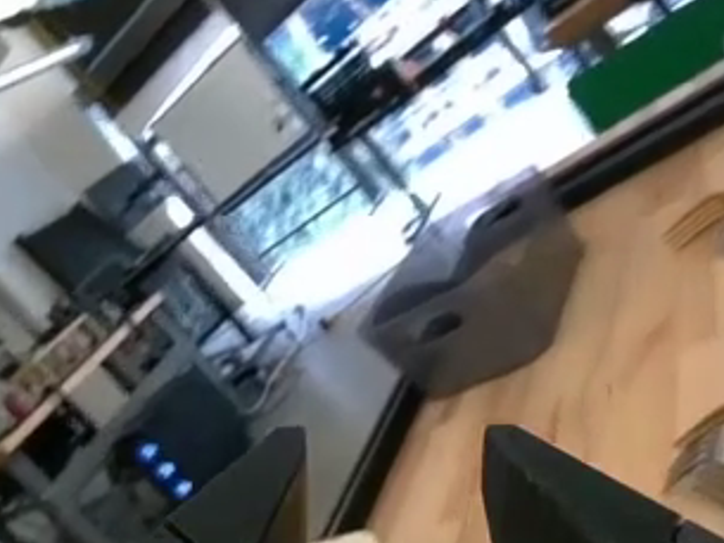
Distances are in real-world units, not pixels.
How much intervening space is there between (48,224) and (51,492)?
1.944 m

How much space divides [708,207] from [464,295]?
19.2 centimetres

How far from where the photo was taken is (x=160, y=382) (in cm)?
354.5

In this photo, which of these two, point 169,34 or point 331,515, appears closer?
point 331,515

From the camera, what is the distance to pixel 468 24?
13.339ft

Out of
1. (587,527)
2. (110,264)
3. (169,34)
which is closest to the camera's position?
(587,527)

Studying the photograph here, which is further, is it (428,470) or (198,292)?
(198,292)

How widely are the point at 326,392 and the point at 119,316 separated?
107.2 cm

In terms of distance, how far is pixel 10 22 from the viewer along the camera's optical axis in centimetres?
488.8

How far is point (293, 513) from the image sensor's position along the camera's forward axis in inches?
3.24

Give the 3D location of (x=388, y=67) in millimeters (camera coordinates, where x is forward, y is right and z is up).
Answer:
(4291, 132, 1103)

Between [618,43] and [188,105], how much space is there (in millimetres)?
3410

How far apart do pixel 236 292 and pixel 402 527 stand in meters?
4.411

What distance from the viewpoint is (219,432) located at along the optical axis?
3561 mm

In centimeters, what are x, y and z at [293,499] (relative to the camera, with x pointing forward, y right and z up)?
(8.2, -0.8, -2.5)

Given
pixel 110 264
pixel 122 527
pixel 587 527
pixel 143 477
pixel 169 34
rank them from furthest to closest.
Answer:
pixel 169 34, pixel 110 264, pixel 122 527, pixel 143 477, pixel 587 527

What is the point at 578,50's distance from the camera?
2081mm

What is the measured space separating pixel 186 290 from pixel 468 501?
4238 millimetres

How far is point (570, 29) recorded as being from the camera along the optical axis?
2054 millimetres

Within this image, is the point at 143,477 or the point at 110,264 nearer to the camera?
the point at 143,477

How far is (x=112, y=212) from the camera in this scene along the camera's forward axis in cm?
460.8

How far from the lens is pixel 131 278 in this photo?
4.275m

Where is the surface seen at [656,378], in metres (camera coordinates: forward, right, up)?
(0.449, 0.169, -0.062)
